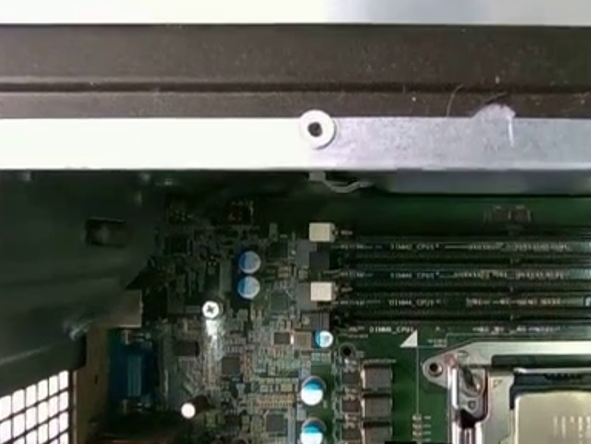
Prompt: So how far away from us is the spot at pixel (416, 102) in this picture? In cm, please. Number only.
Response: 7.6

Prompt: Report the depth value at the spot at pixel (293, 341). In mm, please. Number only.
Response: 225

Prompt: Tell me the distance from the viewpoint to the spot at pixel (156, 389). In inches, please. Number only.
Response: 9.1

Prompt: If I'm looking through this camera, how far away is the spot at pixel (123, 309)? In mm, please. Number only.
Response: 207

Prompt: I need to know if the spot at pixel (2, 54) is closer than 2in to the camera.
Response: No

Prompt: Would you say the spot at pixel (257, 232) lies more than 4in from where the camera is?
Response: Yes

